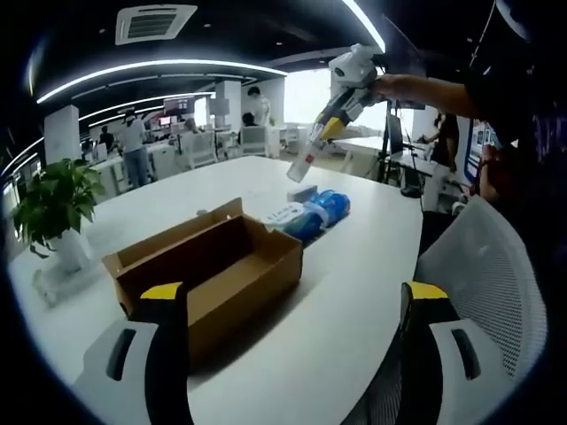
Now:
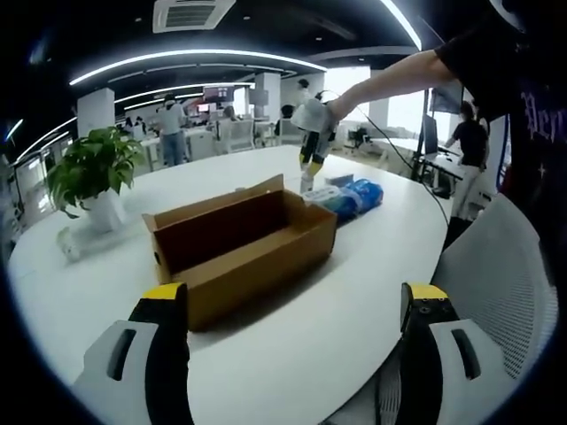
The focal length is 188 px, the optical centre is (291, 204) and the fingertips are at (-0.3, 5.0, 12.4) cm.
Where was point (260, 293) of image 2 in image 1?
[234, 331]
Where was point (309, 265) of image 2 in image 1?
[279, 295]
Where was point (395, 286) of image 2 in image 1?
[373, 303]
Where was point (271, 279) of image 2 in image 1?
[242, 317]
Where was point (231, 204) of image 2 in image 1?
[194, 236]
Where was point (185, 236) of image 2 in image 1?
[149, 278]
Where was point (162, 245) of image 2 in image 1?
[127, 292]
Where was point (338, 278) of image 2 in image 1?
[312, 304]
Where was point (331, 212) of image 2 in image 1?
[295, 239]
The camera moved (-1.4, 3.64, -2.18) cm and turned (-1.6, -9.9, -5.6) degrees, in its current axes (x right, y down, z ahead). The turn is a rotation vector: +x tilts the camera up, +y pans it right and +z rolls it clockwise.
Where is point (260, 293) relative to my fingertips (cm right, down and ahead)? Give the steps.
Same point in image 1: (234, 331)
Lens distortion: too large to triangulate
Depth ≈ 25.7 cm
Right of the camera ≈ -4.5 cm
Down from the camera ≈ 13.3 cm
Offset = (right, down, depth) − fingertips = (-4.5, 13.3, 25.7) − (-0.3, 5.0, 12.4) = (-4.2, 8.3, 13.3) cm
If I closed now, would that point be between the fingertips? no
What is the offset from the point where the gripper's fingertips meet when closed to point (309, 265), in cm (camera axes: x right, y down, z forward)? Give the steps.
Same point in image 1: (279, 295)
Lens distortion: too large to triangulate
Depth ≈ 31.5 cm
Right of the camera ≈ 3.2 cm
Down from the camera ≈ 10.5 cm
Offset = (right, down, depth) − fingertips = (3.2, 10.5, 31.5) − (-0.3, 5.0, 12.4) = (3.5, 5.5, 19.1) cm
If I closed now, would that point be between the fingertips? no
